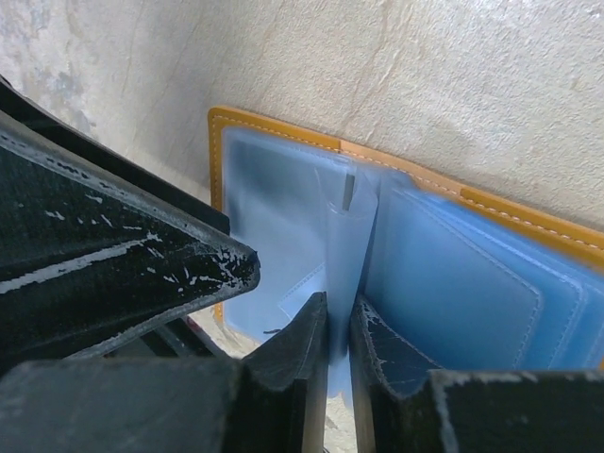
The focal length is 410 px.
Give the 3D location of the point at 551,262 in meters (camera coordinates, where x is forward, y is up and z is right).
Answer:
(0.097, -0.009, 0.063)

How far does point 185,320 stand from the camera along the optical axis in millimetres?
235

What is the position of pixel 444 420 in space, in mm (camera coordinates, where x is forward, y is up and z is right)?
(30, -15, 11)

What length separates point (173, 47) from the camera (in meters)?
0.17

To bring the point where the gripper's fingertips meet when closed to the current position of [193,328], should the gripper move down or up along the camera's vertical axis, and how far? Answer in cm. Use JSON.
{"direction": "down", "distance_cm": 2.8}

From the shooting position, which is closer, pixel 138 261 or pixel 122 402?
pixel 122 402

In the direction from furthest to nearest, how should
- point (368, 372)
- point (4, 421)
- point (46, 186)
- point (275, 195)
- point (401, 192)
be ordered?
point (275, 195) → point (401, 192) → point (46, 186) → point (368, 372) → point (4, 421)

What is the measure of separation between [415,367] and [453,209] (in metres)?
0.05

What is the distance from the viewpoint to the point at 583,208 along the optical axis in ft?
0.31

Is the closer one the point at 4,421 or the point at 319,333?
the point at 4,421

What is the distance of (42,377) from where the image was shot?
3.5 cm

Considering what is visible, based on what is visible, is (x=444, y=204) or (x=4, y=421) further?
(x=444, y=204)

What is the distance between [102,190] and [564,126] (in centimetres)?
11.2

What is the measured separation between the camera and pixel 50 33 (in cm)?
22.7

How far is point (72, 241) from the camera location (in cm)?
10.2

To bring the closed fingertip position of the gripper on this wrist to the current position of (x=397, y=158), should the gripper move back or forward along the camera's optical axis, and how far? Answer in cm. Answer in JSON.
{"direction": "back", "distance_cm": 2.4}

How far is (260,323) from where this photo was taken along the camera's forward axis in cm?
18.3

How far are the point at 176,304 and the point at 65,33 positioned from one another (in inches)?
6.92

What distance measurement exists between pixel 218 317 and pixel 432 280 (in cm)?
12.7

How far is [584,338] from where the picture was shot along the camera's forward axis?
0.10 m

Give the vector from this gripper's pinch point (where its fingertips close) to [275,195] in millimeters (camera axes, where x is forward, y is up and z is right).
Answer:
(6, 40, -24)

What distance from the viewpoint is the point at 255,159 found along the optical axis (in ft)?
0.51

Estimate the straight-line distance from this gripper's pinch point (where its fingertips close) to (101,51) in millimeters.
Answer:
164

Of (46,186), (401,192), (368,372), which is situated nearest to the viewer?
(368,372)

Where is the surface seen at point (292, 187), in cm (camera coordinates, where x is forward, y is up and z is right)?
(14.7, 1.4, -0.3)

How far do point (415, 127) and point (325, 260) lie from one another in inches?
2.13

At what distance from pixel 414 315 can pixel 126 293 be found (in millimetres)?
83
